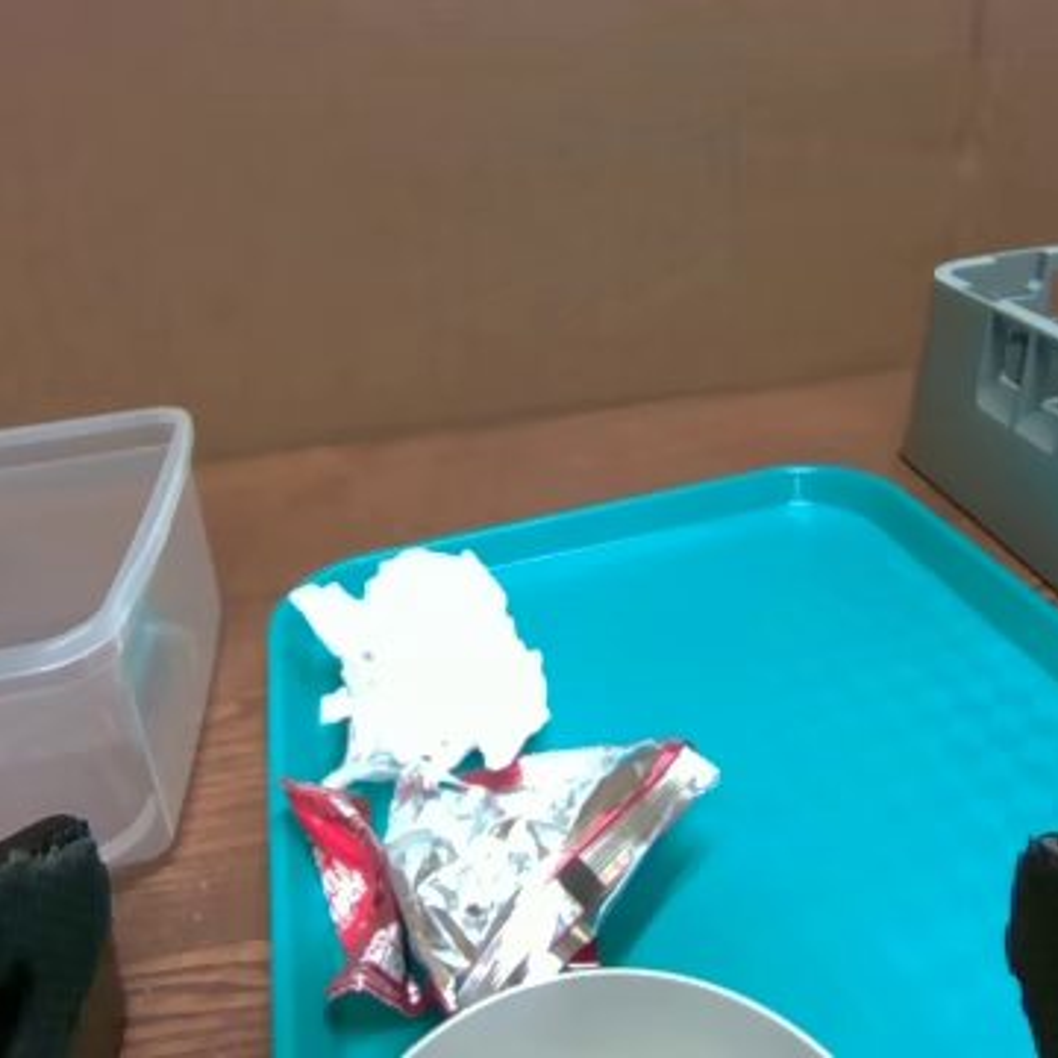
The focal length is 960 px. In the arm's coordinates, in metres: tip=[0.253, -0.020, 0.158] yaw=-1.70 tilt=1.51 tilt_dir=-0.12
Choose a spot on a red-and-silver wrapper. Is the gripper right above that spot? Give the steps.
Red-and-silver wrapper: pixel (515, 841)
Where the gripper would land: below the picture
Gap right in the picture: about -0.024 m
Gap up in the picture: about 0.130 m
Picture right, in the arm's axes = (cos(yaw), sin(yaw)) = (cos(-1.70), sin(-1.70)) = (-0.129, -0.992)
Picture up, in the arm's axes = (-sin(yaw), cos(yaw)) = (0.992, -0.129)
Move = gap right * picture right + gap up * picture up = -0.024 * (-0.129, -0.992) + 0.130 * (0.992, -0.129) = (0.132, 0.007) m
Goal = tip + move = (0.253, -0.020) + (0.132, 0.007) = (0.385, -0.013) m
Length of the move = sqrt(0.132^2 + 0.007^2) = 0.132 m
Lined up (within 0.02 m)? 0.132 >= 0.02, so no
